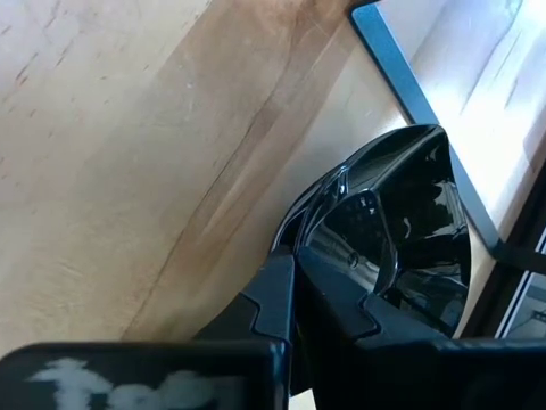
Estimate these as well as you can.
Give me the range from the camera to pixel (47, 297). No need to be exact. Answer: ~4 in
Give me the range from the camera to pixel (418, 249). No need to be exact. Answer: ~6 in
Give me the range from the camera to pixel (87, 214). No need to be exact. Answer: ~4 in
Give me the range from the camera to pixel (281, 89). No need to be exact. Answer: ~5 in
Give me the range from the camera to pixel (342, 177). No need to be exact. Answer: ~5 in
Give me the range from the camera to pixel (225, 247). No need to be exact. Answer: ~5 in
